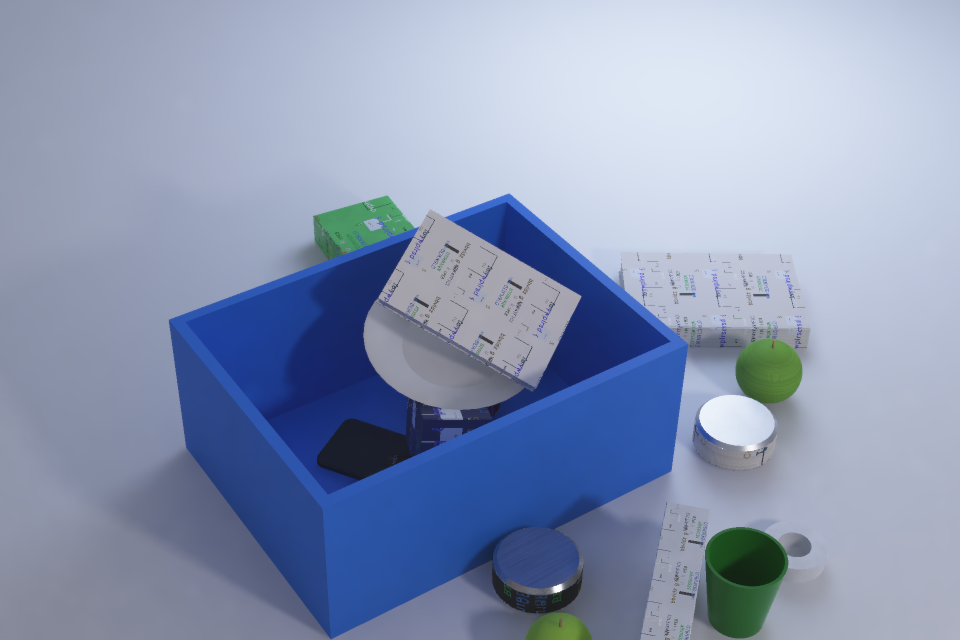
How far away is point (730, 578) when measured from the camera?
1.471 metres

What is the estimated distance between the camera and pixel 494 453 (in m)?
1.425

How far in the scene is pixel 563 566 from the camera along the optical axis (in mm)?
1464

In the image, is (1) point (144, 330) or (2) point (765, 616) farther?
(1) point (144, 330)

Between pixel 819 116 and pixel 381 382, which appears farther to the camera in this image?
pixel 819 116

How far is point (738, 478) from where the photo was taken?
5.273ft

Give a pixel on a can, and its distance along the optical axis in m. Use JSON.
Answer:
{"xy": [735, 432], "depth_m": 1.609}

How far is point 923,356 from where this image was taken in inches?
69.39

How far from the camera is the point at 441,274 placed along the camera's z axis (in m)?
1.542

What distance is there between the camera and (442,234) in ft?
5.128

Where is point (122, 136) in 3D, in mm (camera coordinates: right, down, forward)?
(-472, -242, 2082)

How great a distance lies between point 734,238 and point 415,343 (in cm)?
53.5

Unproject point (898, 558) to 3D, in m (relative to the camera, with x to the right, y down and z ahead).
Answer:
(0.405, 0.231, 1.526)

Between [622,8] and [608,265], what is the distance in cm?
64.8

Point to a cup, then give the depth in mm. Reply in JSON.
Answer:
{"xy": [744, 567], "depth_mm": 1463}

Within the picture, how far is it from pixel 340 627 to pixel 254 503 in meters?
0.148

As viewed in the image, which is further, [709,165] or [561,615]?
[709,165]

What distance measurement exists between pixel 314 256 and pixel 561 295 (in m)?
0.422

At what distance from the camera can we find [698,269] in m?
1.832
